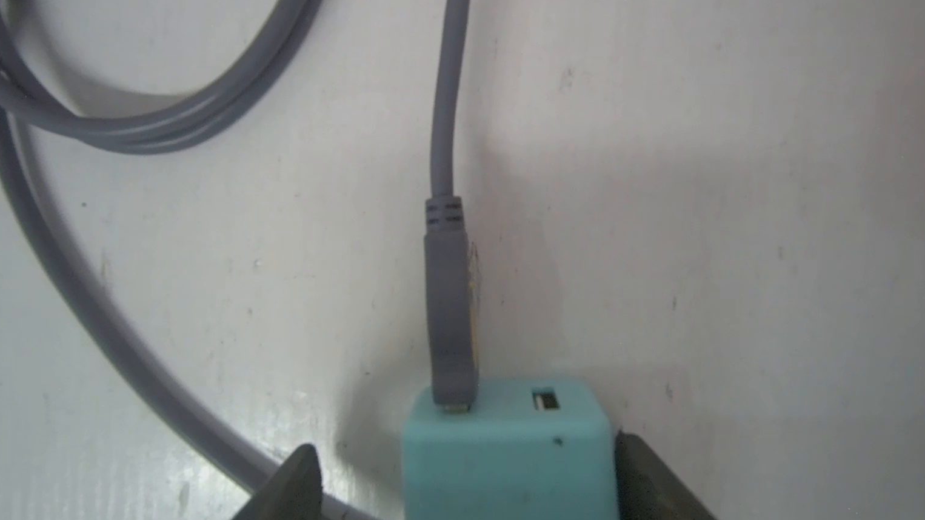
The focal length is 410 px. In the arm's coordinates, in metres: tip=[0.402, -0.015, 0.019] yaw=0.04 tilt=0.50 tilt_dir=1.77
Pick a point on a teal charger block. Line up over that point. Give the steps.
Teal charger block: pixel (508, 496)
Spot straight below the gripper: (454, 465)
Offset right in the image ≈ 0.010 m
Offset up in the image ≈ 0.006 m, ignoring height (the point only appears below the landing spot because of the viewpoint)
Image right, in the arm's axes = (cos(yaw), sin(yaw)) = (cos(0.04), sin(0.04)) = (0.999, 0.040)
Image up, in the arm's axes = (-sin(yaw), cos(yaw)) = (-0.040, 0.999)
Move = offset right · image right + offset up · image up = 0.010 · (0.999, 0.040) + 0.006 · (-0.040, 0.999) = (0.010, 0.006) m
Goal = tip + move = (0.402, -0.015) + (0.010, 0.006) = (0.412, -0.009) m
Length of the move = √(0.010² + 0.006²) = 0.012 m
Lined up before the move (within 0.02 m)? 0.012 < 0.02, so yes
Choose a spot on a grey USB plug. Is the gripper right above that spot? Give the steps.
Grey USB plug: pixel (447, 293)
Spot straight below the gripper: (454, 465)
Offset right in the image ≈ -0.001 m
Offset up in the image ≈ 0.039 m
Image right, in the arm's axes = (cos(yaw), sin(yaw)) = (cos(0.04), sin(0.04)) = (0.999, 0.040)
Image up, in the arm's axes = (-sin(yaw), cos(yaw)) = (-0.040, 0.999)
Move = offset right · image right + offset up · image up = -0.001 · (0.999, 0.040) + 0.039 · (-0.040, 0.999) = (-0.003, 0.039) m
Goal = tip + move = (0.402, -0.015) + (-0.003, 0.039) = (0.399, 0.024) m
Length of the move = √((-0.003)² + 0.039²) = 0.039 m
Lined up (within 0.02 m)? 0.039 ≥ 0.02, so no
